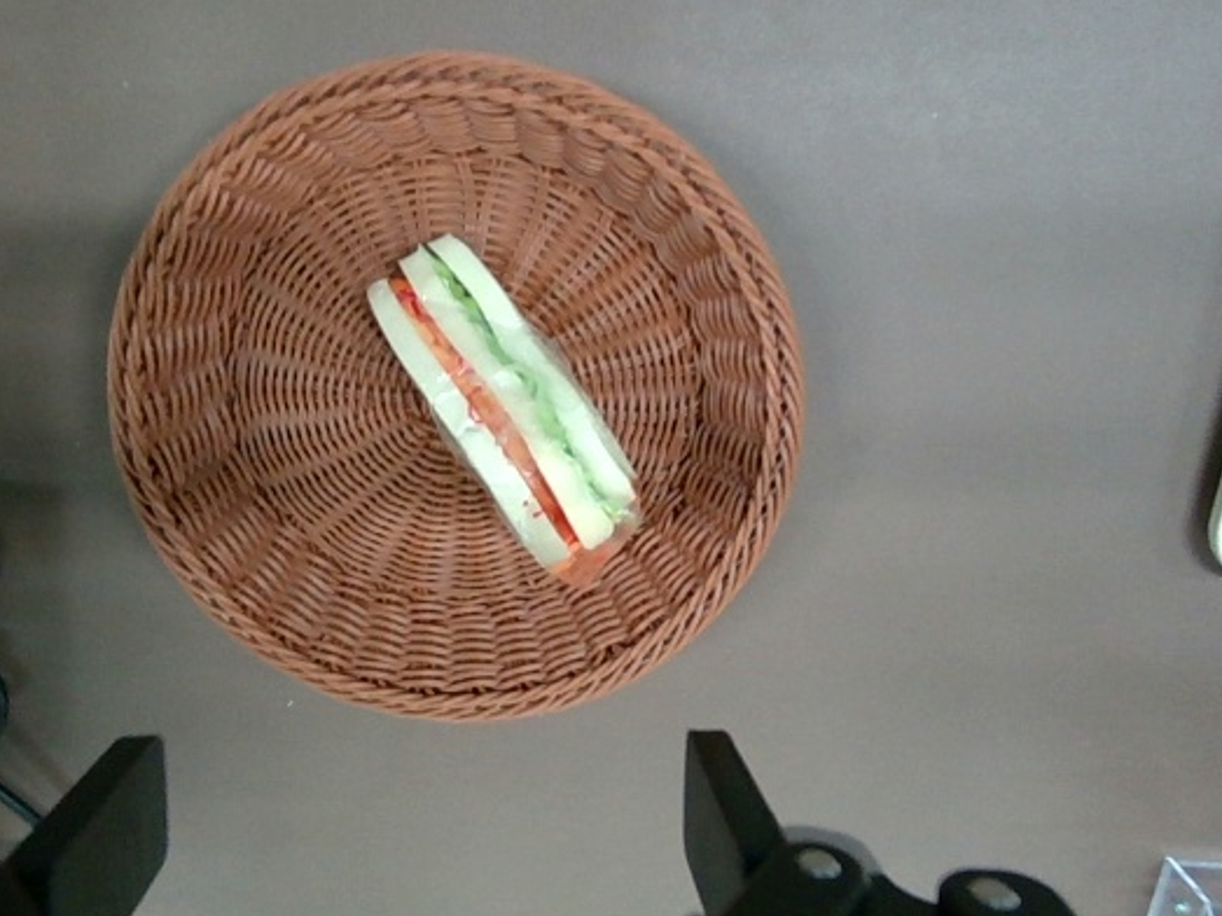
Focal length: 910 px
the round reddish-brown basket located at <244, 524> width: 0.287 m
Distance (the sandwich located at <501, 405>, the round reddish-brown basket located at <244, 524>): 0.160 m
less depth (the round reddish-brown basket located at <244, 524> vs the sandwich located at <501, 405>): The sandwich
